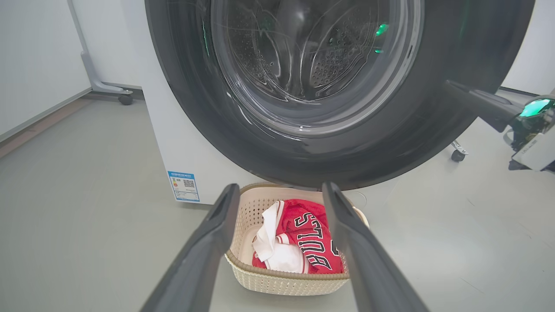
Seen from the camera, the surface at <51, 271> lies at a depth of 0.375m.
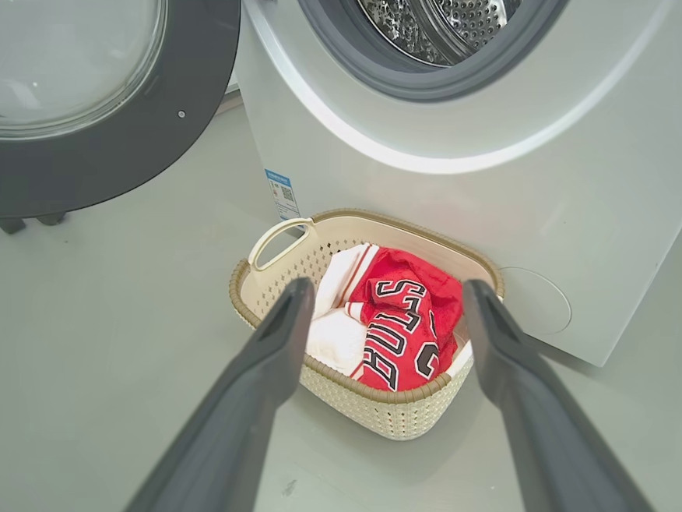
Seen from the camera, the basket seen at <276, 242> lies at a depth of 0.548m.
